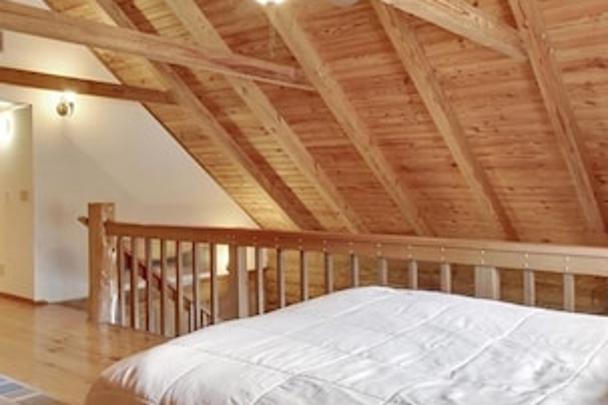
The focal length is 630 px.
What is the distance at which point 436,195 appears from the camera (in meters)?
6.15

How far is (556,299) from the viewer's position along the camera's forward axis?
6240 mm

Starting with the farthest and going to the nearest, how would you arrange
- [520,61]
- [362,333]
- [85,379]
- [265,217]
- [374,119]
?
1. [265,217]
2. [374,119]
3. [520,61]
4. [85,379]
5. [362,333]

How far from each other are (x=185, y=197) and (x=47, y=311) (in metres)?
2.36

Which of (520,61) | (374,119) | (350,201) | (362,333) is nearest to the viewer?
(362,333)

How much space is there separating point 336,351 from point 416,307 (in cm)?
59

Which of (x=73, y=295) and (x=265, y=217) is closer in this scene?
(x=73, y=295)

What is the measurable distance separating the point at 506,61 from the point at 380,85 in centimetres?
107

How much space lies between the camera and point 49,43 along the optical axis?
6026 millimetres

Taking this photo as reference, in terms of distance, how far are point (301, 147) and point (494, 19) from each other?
2564 millimetres

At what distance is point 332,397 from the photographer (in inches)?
50.0

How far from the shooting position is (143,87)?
6.54m

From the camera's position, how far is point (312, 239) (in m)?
3.86

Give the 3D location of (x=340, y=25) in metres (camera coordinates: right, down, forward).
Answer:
(0.26, -1.33, 4.90)

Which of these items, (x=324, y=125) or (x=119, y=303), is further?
(x=324, y=125)

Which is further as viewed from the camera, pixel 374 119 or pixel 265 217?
pixel 265 217

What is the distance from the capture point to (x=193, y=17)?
5.37m

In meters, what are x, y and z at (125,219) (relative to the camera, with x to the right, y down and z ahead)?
(-1.94, 0.19, 6.79)

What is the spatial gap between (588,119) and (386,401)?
390 cm

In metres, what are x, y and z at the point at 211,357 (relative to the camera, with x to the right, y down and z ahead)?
(-0.22, 0.38, 1.50)

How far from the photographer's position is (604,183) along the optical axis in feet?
16.4

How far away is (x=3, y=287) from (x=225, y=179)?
2806 mm

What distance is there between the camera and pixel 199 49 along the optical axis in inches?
189
